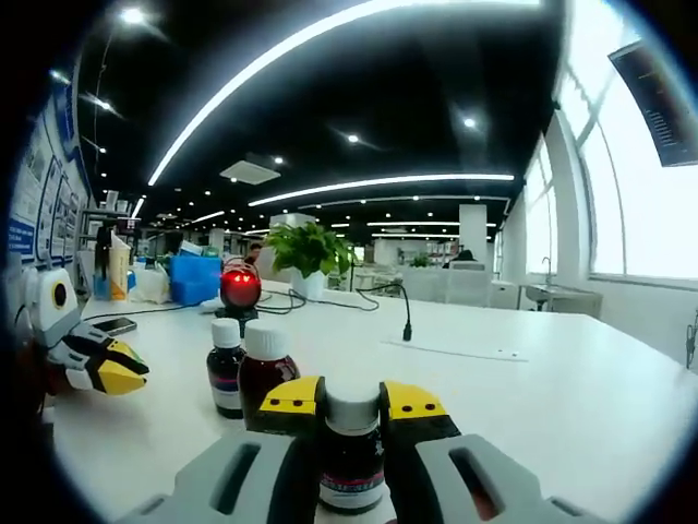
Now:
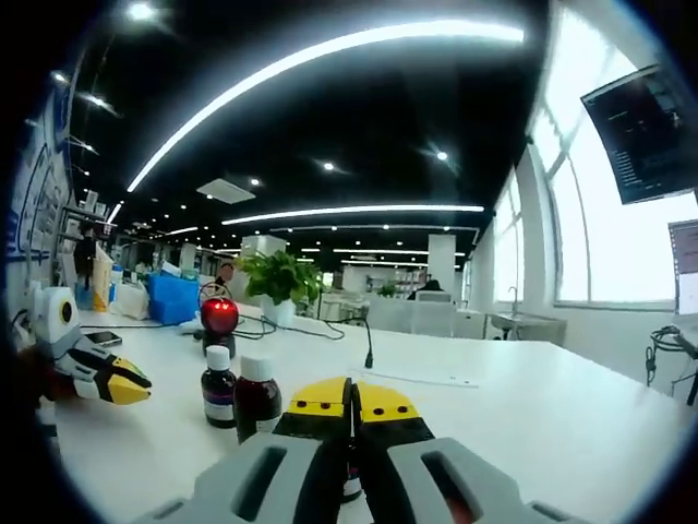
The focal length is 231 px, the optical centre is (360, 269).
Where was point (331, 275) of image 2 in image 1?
[362, 250]
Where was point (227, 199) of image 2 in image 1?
[252, 180]
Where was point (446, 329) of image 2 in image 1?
[481, 299]
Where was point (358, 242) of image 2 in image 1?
[388, 215]
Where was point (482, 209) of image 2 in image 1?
[512, 177]
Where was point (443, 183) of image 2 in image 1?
[471, 152]
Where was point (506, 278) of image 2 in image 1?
[539, 249]
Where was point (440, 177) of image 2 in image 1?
[467, 146]
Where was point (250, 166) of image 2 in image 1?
[272, 145]
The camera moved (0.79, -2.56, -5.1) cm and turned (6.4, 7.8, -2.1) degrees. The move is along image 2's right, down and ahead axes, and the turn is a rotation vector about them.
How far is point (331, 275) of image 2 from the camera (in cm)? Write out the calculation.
Match in image 1: (362, 250)
Lens distortion: small
With the camera's turn undone = (362, 250) rotated by (-6.4, -7.8, 2.1) degrees = (331, 275)
Shift in x = 331 - 331 = 0 px, too small to triangulate
Estimated depth ≈ 493.6 cm
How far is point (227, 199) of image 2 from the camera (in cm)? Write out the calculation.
Match in image 1: (252, 180)
Lens distortion: too large to triangulate
Estimated depth ≈ 393.9 cm
